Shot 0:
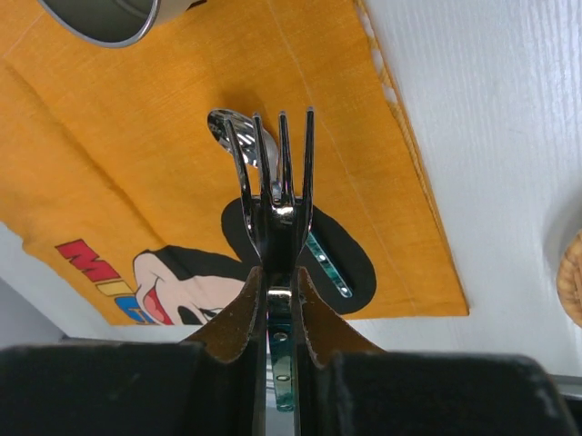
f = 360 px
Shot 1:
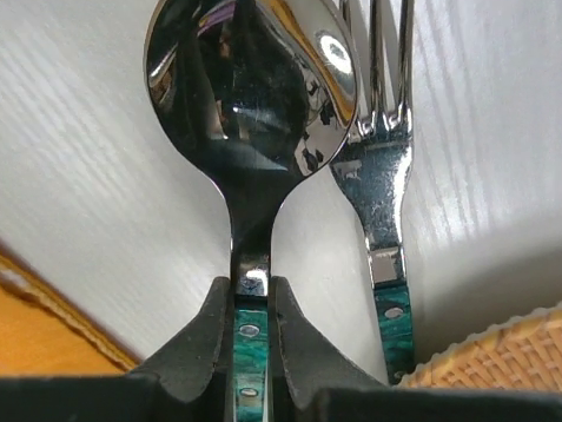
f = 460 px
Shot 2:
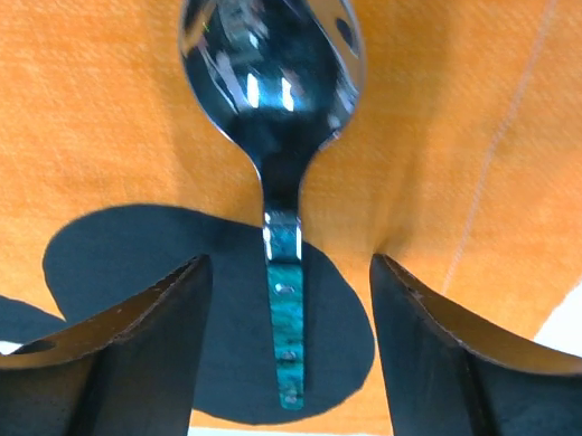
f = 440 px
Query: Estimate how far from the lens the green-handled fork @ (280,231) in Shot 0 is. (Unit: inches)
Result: About 5.1in.
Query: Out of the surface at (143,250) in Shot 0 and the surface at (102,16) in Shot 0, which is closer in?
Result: The surface at (102,16) in Shot 0.
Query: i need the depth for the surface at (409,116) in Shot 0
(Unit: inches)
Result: About 8.8in.
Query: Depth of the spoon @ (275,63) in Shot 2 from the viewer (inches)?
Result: About 3.4in.
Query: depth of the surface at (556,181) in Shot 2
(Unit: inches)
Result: About 4.9in.
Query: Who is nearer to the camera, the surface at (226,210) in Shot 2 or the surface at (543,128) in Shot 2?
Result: The surface at (543,128) in Shot 2.
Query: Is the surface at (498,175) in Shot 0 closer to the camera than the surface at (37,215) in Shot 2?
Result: No.
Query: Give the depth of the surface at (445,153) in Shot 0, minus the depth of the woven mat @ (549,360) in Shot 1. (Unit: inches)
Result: 1.8in.
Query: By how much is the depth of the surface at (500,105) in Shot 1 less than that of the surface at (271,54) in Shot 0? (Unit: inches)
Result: 4.0in.
